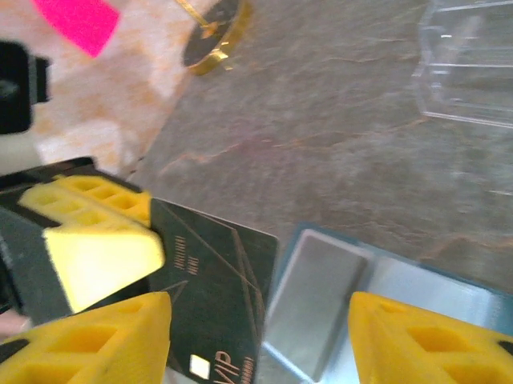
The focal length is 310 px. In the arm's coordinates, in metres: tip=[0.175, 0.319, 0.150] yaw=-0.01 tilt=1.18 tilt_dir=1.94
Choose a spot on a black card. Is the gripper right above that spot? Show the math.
Black card: at (216, 274)
Where the gripper would land: (417, 346)
Gap right in the image ≈ -0.024 m
Gap up in the image ≈ 0.016 m
Image right, in the arm's axes = (cos(yaw), sin(yaw)) = (cos(-0.01), sin(-0.01)) = (1.000, -0.010)
Image up, in the arm's axes = (-sin(yaw), cos(yaw)) = (0.010, 1.000)
Move = gap right × image right + gap up × image up = -0.024 × (1.000, -0.010) + 0.016 × (0.010, 1.000) = (-0.024, 0.016) m
Target = tip + move = (0.175, 0.319) + (-0.024, 0.016) = (0.151, 0.335) m
Distance to move = √((-0.024)² + 0.016²) = 0.029 m
Lined up (within 0.02 m)? 0.029 ≥ 0.02, so no
